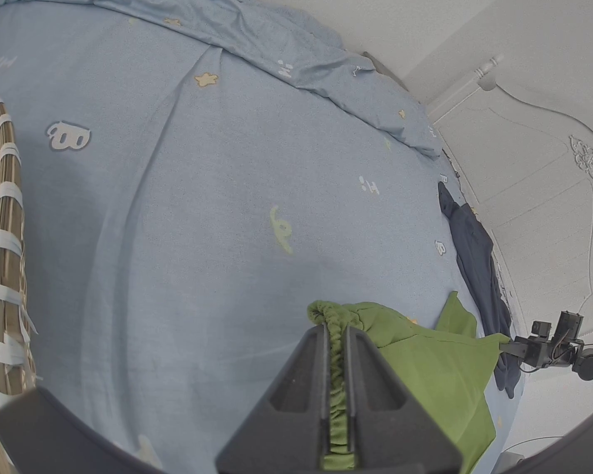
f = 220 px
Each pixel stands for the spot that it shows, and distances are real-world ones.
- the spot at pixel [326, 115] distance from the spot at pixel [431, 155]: 0.49 m
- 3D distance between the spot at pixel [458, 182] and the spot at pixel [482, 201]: 0.14 m
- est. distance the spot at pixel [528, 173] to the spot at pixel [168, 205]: 1.11 m
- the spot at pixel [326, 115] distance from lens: 0.38 m
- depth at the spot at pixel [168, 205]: 0.17 m
